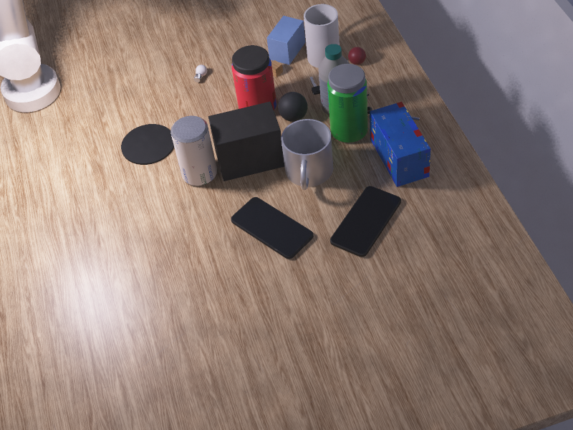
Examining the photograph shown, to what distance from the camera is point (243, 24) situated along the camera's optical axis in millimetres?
1972

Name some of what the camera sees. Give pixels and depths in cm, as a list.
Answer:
- can [194, 150]: 161.4 cm
- ball [357, 55]: 183.3 cm

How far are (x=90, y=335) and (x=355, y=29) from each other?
858 mm

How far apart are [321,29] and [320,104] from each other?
0.474 ft

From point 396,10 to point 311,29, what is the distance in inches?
29.03

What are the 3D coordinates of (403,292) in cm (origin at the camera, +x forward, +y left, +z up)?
(150.5, -19.1, -12.7)

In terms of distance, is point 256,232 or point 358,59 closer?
point 256,232

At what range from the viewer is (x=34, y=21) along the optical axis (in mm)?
2040

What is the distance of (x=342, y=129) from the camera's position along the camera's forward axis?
5.560ft

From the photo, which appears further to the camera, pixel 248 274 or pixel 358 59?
pixel 358 59

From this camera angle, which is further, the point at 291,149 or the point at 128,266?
the point at 291,149

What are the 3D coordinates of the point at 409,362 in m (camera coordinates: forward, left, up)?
(1.423, -0.189, -0.228)

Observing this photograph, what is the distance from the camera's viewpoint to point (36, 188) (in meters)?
1.721

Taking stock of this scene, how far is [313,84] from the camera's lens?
183.0cm

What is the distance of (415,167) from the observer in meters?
1.623

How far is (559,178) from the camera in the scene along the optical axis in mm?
1793

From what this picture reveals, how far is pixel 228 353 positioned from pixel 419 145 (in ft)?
1.609

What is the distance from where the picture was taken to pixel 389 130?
1.633 metres
